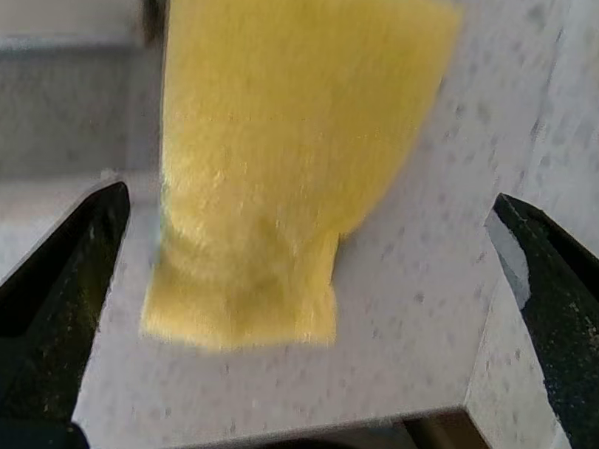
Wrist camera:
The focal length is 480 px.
**Question:** farther from camera: the yellow sponge at (273, 162) than the spot at pixel (107, 375)?
(a) Yes (b) No
**Answer:** (b) No

**Question:** Note to self: check how much farther the spot at pixel (117, 418) is from the camera than the spot at pixel (577, 272).
(a) 9 centimeters (b) 6 centimeters (c) 5 centimeters (d) 3 centimeters
**Answer:** (b) 6 centimeters

**Question:** For the spot at pixel (291, 367) and the spot at pixel (227, 117), which is farther from the camera?
(a) the spot at pixel (227, 117) (b) the spot at pixel (291, 367)
**Answer:** (b) the spot at pixel (291, 367)

**Question:** the camera and the spot at pixel (271, 38) more than 5 centimeters apart?
(a) No (b) Yes
**Answer:** (b) Yes

**Question:** Depth of the spot at pixel (315, 261) from the viewer?
(a) 12 centimeters (b) 7 centimeters
**Answer:** (a) 12 centimeters

**Question:** Estimate how far the spot at pixel (117, 418) lies from the spot at pixel (271, 38) in the physical scene.
(a) 24 centimeters (b) 13 centimeters
**Answer:** (b) 13 centimeters

